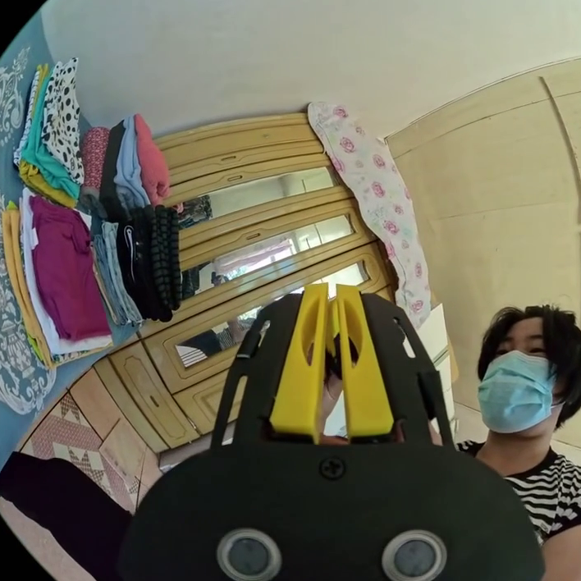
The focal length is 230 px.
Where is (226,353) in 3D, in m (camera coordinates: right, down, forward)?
(-0.418, 0.392, 1.420)

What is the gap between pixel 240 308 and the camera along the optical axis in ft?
4.690

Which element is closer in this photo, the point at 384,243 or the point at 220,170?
the point at 220,170

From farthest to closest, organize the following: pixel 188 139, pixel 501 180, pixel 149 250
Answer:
1. pixel 501 180
2. pixel 188 139
3. pixel 149 250

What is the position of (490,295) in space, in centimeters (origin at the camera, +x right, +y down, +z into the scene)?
(230.2, 5.3, 200.3)

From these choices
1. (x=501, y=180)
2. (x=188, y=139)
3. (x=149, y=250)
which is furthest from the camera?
(x=501, y=180)

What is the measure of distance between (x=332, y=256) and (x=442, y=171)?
1.785 metres

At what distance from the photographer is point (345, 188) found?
5.202ft

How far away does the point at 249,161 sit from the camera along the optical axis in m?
1.320

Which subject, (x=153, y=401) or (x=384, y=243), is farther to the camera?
(x=384, y=243)

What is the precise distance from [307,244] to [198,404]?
1299 mm

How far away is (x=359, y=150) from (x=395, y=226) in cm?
65.6

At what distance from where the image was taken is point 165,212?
769mm

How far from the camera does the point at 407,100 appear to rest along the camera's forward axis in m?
1.478

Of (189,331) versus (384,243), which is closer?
(189,331)

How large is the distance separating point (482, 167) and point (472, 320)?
190.4cm

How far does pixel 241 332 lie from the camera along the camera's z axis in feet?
4.624

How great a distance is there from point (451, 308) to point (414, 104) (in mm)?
2583

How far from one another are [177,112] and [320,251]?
1.279m

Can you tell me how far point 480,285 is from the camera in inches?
82.50

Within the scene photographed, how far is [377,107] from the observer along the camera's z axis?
1.589 metres

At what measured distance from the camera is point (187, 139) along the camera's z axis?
1.183 meters

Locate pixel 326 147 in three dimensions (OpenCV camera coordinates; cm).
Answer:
(21.9, -102.3, 144.7)
